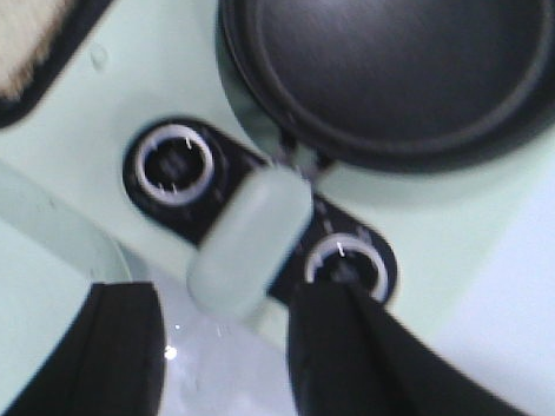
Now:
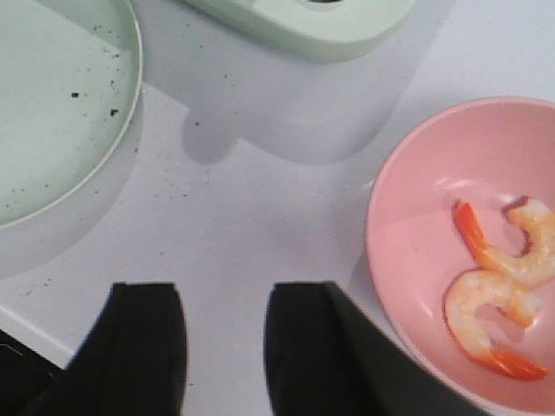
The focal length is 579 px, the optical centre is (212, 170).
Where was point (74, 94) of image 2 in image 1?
hidden
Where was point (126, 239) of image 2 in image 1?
out of view
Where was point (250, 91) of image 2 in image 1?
[254, 349]
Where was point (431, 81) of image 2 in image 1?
[449, 346]
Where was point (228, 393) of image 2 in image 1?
out of view
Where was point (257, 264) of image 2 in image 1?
out of view
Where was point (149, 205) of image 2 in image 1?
out of view
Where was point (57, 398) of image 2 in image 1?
on the gripper
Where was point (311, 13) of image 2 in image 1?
hidden
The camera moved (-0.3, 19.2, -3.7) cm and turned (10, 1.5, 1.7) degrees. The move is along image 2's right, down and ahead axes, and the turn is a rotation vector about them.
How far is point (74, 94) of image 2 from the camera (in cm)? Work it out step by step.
In image 1: hidden, so can't triangulate
Depth ≈ 32.2 cm
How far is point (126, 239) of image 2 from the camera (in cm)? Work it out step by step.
In image 1: out of view, so can't triangulate
Depth ≈ 30.5 cm
